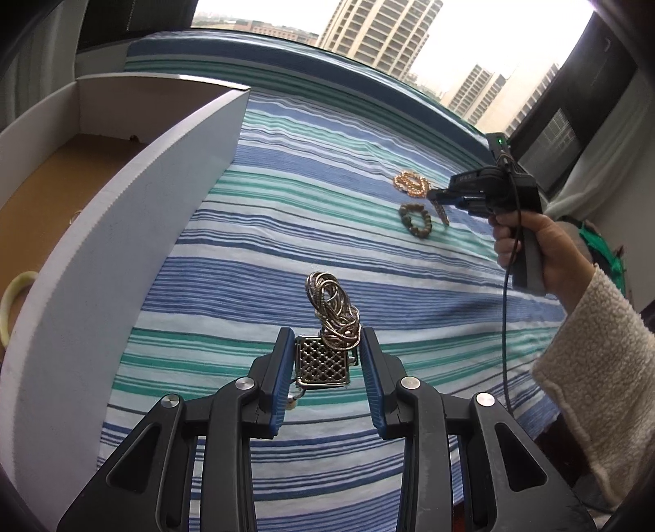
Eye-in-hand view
From where this photo was taken, how far away is the latticed silver pendant @ x=323, y=364?
10.7 centimetres
Camera-to-spot at pixel x=258, y=273 range?
21.3 centimetres
how far away is the white box @ x=123, y=228 from the camera in this shot
10.4 centimetres
